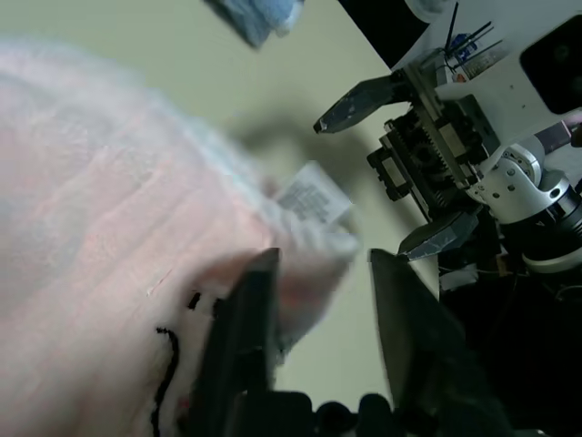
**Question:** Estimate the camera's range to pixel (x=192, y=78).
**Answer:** ~22.1 cm.

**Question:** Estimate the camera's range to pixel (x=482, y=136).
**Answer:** ~19.5 cm.

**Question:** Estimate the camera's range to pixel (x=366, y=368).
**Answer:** ~22.0 cm.

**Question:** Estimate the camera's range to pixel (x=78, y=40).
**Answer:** ~17.2 cm.

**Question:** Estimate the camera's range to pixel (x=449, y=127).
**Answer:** ~19.8 cm.

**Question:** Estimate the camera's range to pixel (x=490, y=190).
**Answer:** ~27.7 cm.

